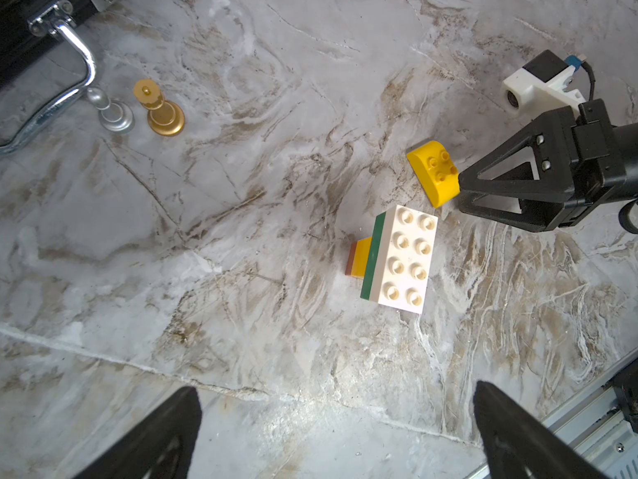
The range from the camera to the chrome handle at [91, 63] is 22.7 centimeters.
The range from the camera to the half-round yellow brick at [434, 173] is 28.7 centimeters.
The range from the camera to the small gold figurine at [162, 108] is 22.4 centimeters.
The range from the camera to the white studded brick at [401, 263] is 18.3 centimeters.
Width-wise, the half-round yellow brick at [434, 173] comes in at 3.9 centimeters.
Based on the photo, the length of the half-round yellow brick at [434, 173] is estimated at 6.1 centimeters.
